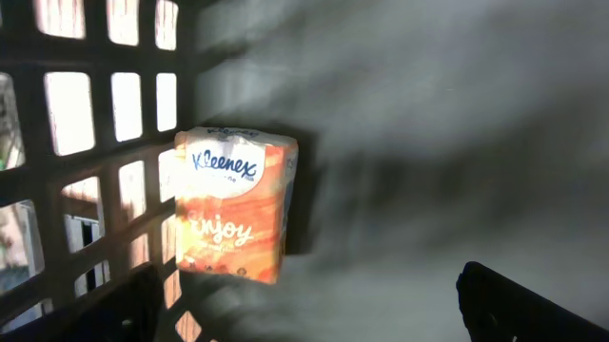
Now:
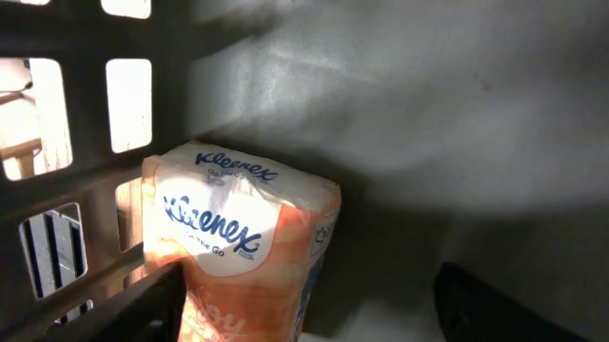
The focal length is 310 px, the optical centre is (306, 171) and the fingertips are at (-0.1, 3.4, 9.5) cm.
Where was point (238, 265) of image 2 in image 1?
[245, 186]
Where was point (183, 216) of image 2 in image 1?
[207, 162]
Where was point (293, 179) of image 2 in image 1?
[268, 136]
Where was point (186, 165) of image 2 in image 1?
[204, 134]
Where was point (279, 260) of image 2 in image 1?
[269, 177]
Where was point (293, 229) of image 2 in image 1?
[275, 157]
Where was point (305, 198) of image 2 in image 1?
[278, 141]
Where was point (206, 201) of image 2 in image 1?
[220, 151]
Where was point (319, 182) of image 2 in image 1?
[283, 137]
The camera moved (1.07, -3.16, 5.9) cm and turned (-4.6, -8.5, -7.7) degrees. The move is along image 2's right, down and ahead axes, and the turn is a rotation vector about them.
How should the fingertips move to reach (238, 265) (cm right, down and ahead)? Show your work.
In image 1: (245, 186)
Lens distortion: small
With the camera's turn undone = (245, 186) rotated by (4.6, 8.5, 7.7) degrees = (292, 156)
Shift in y = 156 - 265 = -109 px
Pixels from centre = 156 - 171 = -15 px
Depth = (focal length × move down - pixels from centre × move ahead) / shift = (310 × (-3.16) - (-15) × 5.9) / (-109) = (-979.6 - (-88.5)) / (-109) = -891.1 / (-109) = 8.2 cm
Right of the camera = (x - centre x) × depth / focal length = (238 - 306) × 8.2 / 310 = -1.8 cm
Down from the camera = (y - centre y) × depth / focal length = (265 - 171) × 8.2 / 310 = 2.5 cm
From the fingertips = (right, down, depth) - fingertips = (-1.8, 2.5, 8.2) - (-0.1, 3.4, 9.5) = (-1.7, -0.9, -1.3) cm
Is that point where the fingertips would close? maybe
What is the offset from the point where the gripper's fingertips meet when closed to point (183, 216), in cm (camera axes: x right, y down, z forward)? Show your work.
In image 1: (207, 162)
Lens distortion: small
With the camera's turn undone = (207, 162) rotated by (4.6, 8.5, 7.7) degrees = (259, 128)
Shift in y = 128 - 216 = -88 px
Pixels from centre = 128 - 171 = -43 px
Depth = (focal length × move down - pixels from centre × move ahead) / shift = (310 × (-3.16) - (-43) × 5.9) / (-88) = (-979.6 - (-253.7)) / (-88) = -725.9 / (-88) = 8.2 cm
Right of the camera = (x - centre x) × depth / focal length = (183 - 306) × 8.2 / 310 = -3.3 cm
Down from the camera = (y - centre y) × depth / focal length = (216 - 171) × 8.2 / 310 = 1.2 cm
From the fingertips = (right, down, depth) - fingertips = (-3.3, 1.2, 8.2) - (-0.1, 3.4, 9.5) = (-3.2, -2.2, -1.3) cm
Is that point where the fingertips would close? no
